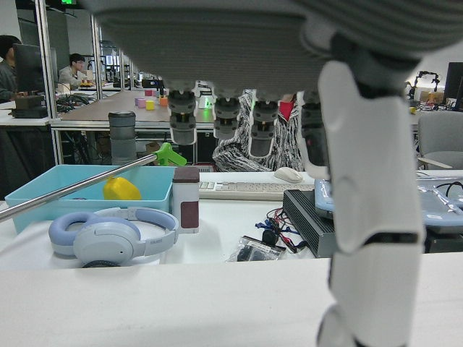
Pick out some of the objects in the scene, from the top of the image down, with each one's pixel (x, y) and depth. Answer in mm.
1. gray cylindrical container: [122, 123]; 953 mm
2. gray office chair: [440, 133]; 2156 mm
3. green plastic clamp: [165, 155]; 997 mm
4. white computer mouse: [288, 174]; 1144 mm
5. light blue plastic bin: [154, 183]; 898 mm
6. yellow mango: [115, 188]; 784 mm
7. white keyboard: [270, 191]; 965 mm
8. blue headphones: [108, 235]; 480 mm
9. clear plastic bag: [248, 249]; 662 mm

